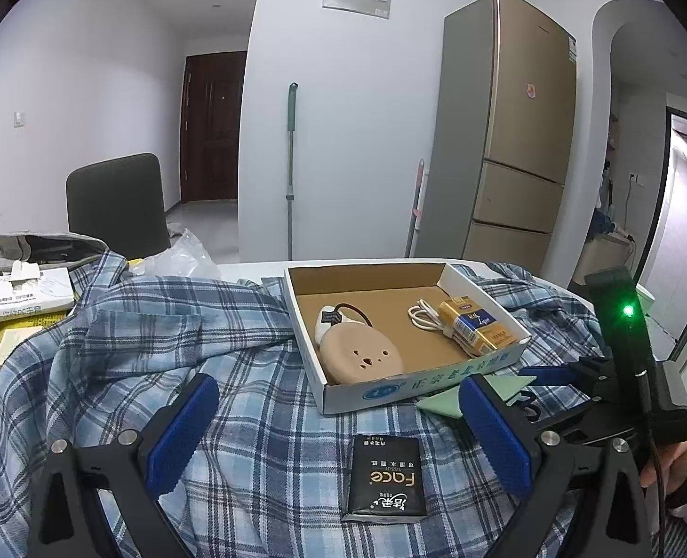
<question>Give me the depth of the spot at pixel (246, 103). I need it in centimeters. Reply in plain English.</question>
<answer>The distance between the lens and the spot at pixel (246, 103) is 108 centimeters.</answer>
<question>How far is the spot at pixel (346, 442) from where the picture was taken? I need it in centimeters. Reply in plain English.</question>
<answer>In this image, the depth of the spot at pixel (346, 442) is roughly 19 centimeters.</answer>
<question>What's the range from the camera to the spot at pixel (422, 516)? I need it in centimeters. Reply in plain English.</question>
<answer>In this image, the depth of the spot at pixel (422, 516) is roughly 12 centimeters.</answer>
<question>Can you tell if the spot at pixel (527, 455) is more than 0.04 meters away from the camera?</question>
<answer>yep</answer>
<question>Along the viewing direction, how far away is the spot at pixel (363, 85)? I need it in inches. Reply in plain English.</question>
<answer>The spot at pixel (363, 85) has a depth from the camera of 45 inches.</answer>
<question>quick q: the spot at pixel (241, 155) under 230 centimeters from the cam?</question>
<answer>yep</answer>
